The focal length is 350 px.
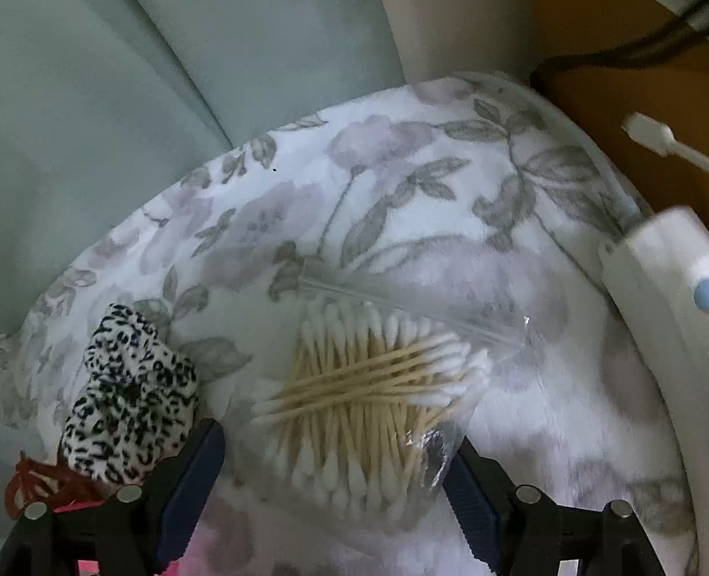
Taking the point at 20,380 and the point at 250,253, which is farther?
the point at 20,380

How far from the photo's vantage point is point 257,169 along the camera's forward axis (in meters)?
0.217

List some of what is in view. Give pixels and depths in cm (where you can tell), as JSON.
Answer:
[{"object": "scrunchie", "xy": [129, 401], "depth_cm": 13.3}, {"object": "white cable", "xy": [684, 149]}]

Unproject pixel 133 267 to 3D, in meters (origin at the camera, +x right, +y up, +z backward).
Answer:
(-0.161, 0.019, -0.221)

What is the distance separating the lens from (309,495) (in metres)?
0.112

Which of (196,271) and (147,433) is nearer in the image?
(147,433)

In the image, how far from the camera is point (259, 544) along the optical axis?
110 millimetres

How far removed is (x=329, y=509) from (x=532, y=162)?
0.592 ft

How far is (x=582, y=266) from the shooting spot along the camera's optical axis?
0.406 feet

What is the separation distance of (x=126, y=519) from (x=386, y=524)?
0.085 m

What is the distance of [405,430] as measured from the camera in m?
0.111

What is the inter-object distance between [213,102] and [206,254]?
3.78 inches

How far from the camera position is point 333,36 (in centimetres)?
17.5

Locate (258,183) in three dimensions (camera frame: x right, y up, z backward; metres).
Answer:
(-0.058, 0.066, -0.209)

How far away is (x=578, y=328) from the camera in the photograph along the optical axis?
0.374ft

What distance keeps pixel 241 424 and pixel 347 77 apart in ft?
0.699

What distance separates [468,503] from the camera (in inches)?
3.09

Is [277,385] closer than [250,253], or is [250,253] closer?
[277,385]
